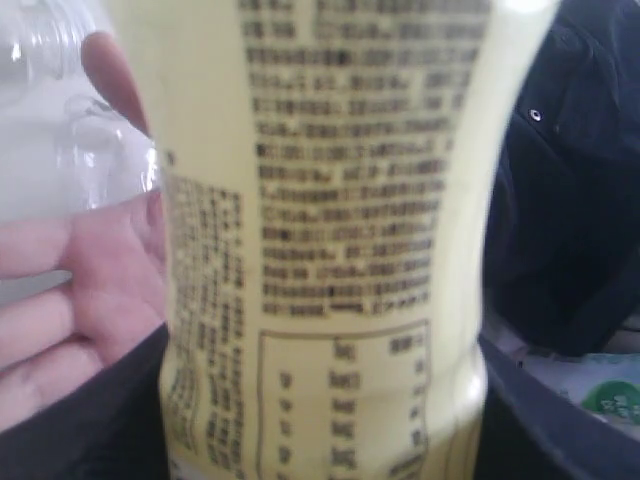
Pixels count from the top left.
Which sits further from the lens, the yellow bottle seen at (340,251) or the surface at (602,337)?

the surface at (602,337)

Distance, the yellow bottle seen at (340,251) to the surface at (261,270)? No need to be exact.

1 cm

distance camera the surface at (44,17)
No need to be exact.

24 cm

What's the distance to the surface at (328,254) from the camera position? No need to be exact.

6 cm

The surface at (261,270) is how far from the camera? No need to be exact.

7 cm

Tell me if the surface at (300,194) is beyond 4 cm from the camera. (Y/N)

Y

